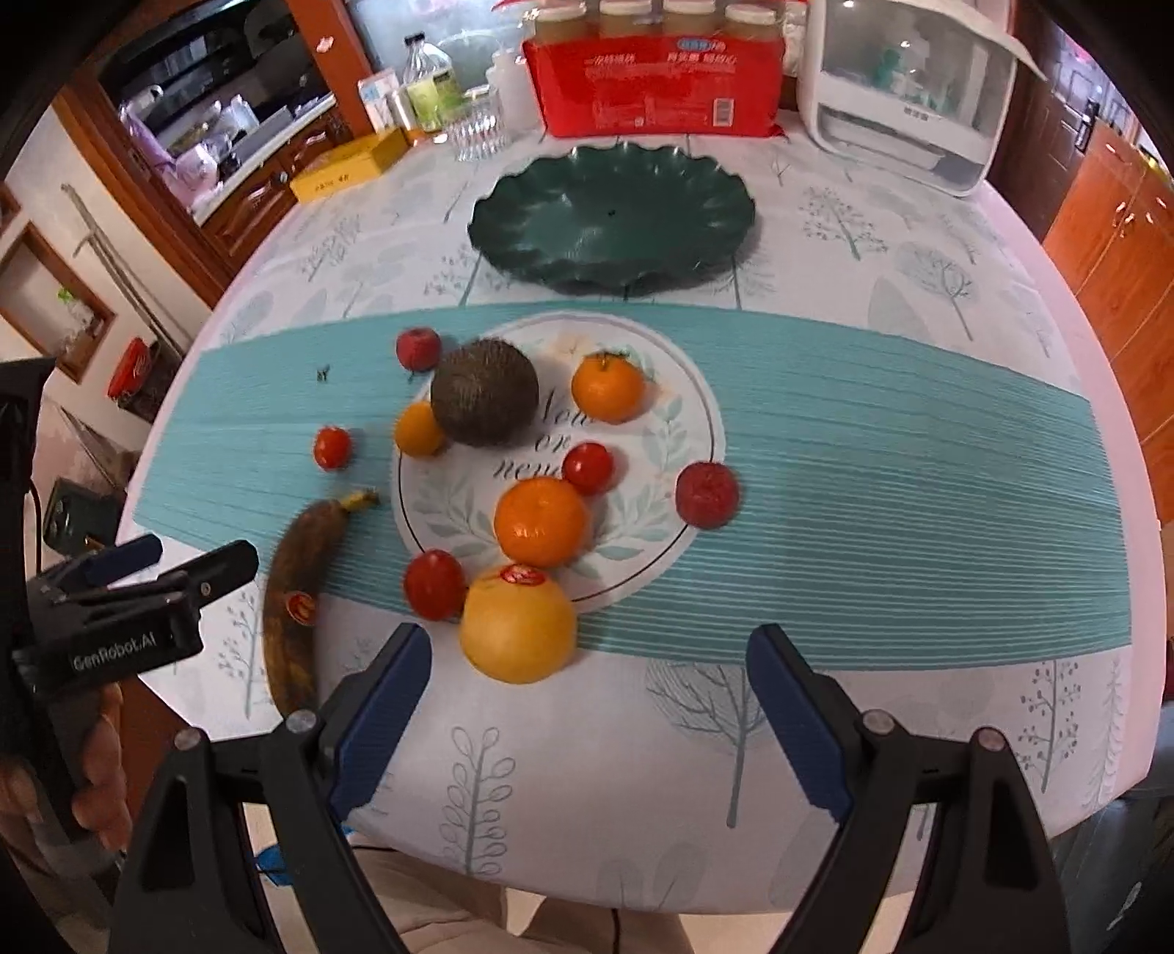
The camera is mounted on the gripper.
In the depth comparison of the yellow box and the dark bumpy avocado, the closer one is the dark bumpy avocado.
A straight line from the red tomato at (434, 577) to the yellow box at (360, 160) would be 63.2cm long.
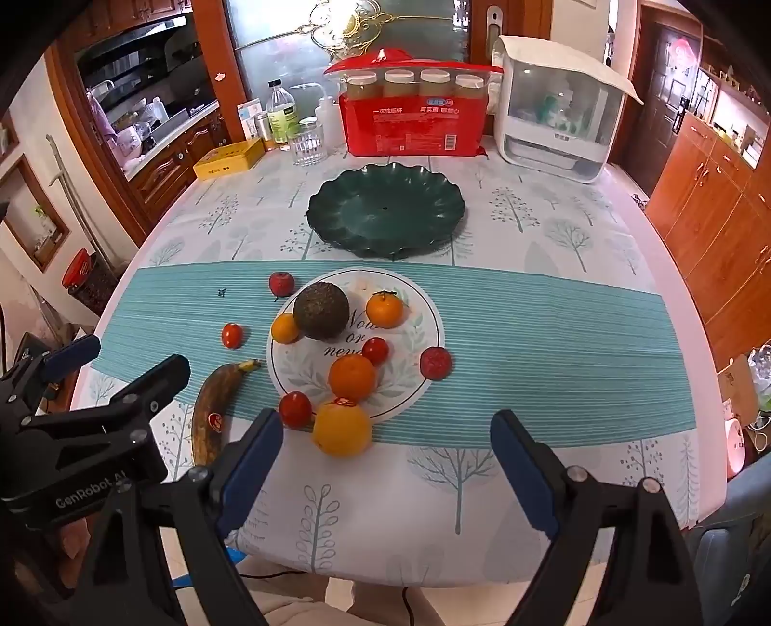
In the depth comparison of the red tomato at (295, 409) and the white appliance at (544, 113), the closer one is the red tomato.
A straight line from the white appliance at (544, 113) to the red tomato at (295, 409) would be 72.7cm long.
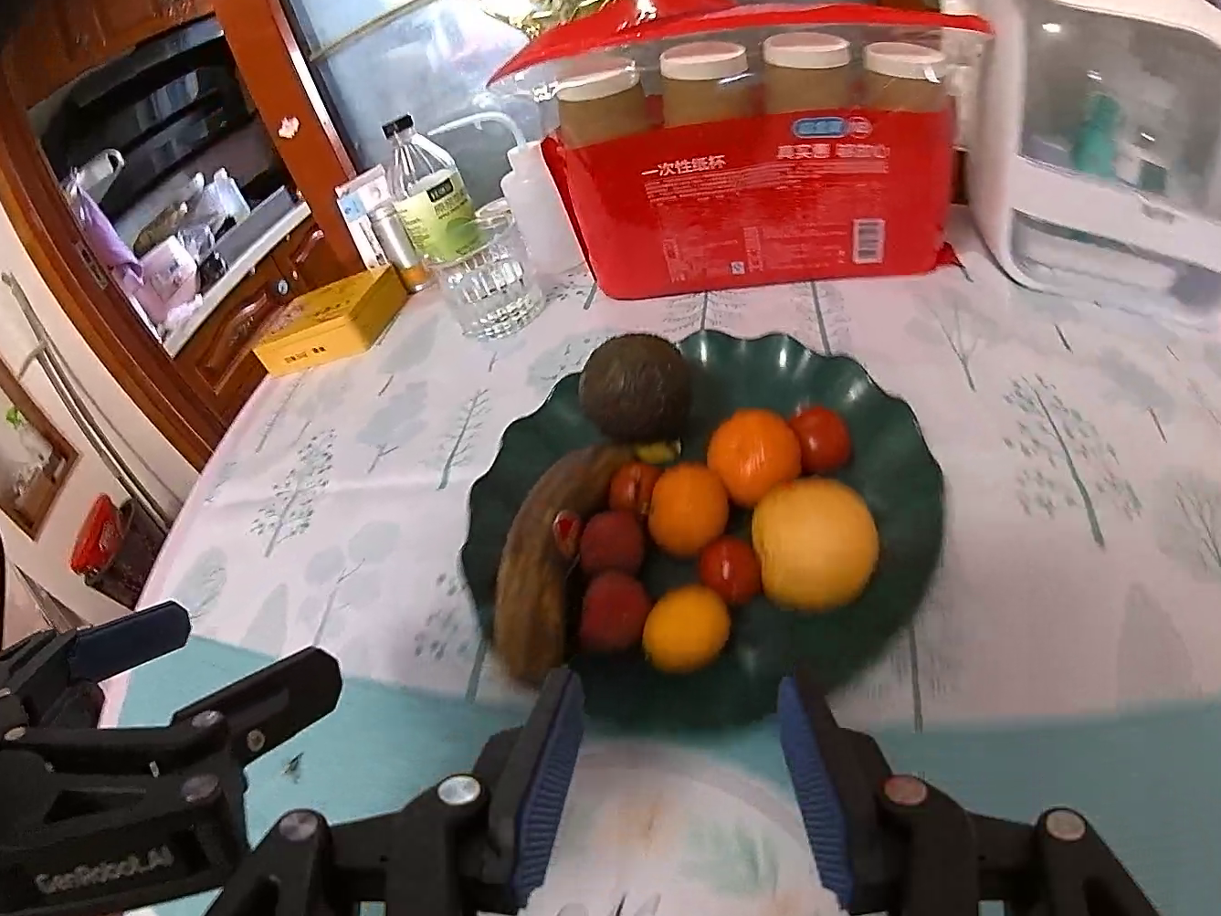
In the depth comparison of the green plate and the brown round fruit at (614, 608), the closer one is the brown round fruit.
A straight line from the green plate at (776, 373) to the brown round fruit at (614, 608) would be 17.4cm long.
